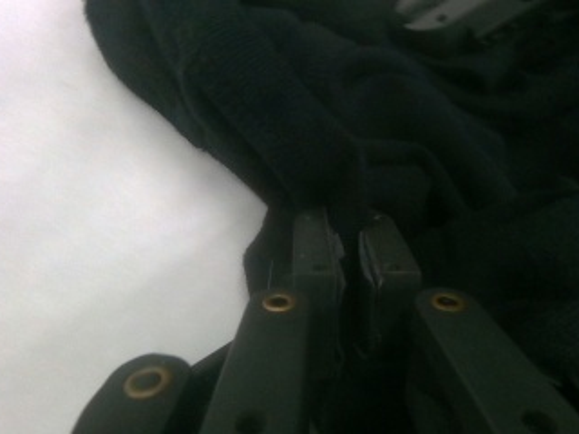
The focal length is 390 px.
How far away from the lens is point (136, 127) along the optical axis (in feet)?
0.493

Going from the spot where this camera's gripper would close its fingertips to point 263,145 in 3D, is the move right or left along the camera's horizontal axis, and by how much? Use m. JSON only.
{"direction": "left", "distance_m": 0.020}

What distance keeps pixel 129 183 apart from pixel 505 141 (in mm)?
178

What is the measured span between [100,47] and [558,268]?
160 mm

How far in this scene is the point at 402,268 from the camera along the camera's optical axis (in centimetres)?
7.9

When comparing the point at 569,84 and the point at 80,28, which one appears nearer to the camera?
the point at 80,28

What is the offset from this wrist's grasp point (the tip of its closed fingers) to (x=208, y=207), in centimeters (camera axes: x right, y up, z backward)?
(-4.4, 1.1, -3.6)

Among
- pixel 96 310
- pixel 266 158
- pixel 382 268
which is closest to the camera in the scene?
pixel 382 268

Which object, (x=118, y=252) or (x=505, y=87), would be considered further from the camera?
(x=505, y=87)

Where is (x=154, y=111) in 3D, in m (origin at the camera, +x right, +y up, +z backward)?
(-0.052, 0.041, -0.154)

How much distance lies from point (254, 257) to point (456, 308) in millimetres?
65

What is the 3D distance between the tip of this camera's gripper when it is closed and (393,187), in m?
0.038

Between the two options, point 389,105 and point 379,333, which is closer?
point 379,333

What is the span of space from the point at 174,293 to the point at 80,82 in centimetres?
8.7

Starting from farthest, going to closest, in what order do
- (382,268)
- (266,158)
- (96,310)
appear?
(96,310)
(266,158)
(382,268)

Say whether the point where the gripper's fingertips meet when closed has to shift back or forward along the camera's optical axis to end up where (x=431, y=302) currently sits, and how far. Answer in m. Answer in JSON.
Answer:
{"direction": "back", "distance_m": 0.043}

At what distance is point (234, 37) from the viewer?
0.102m

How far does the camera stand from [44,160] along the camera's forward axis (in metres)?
0.137

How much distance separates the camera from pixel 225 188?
0.500 ft

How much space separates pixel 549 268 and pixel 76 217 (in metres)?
0.150

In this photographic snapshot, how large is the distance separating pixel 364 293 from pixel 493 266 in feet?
0.186

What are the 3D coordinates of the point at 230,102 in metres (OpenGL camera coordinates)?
(-0.015, 0.029, -0.101)

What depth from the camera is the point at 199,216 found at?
0.482ft

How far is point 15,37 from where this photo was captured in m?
0.147

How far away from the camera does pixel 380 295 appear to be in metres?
0.078

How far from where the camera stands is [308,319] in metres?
0.071

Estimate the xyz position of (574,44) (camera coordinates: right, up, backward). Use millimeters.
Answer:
(159, 96, -212)
